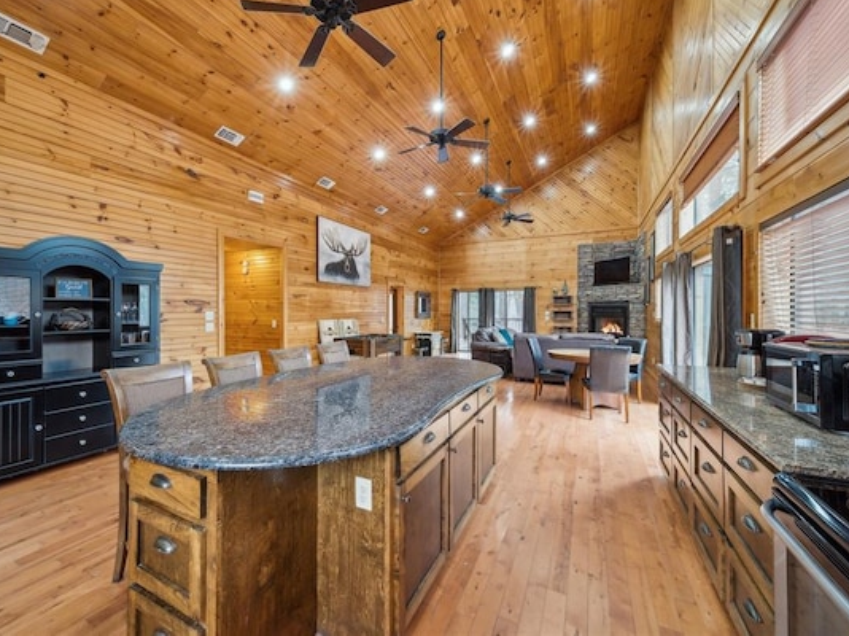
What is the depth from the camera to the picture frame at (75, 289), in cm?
357.4
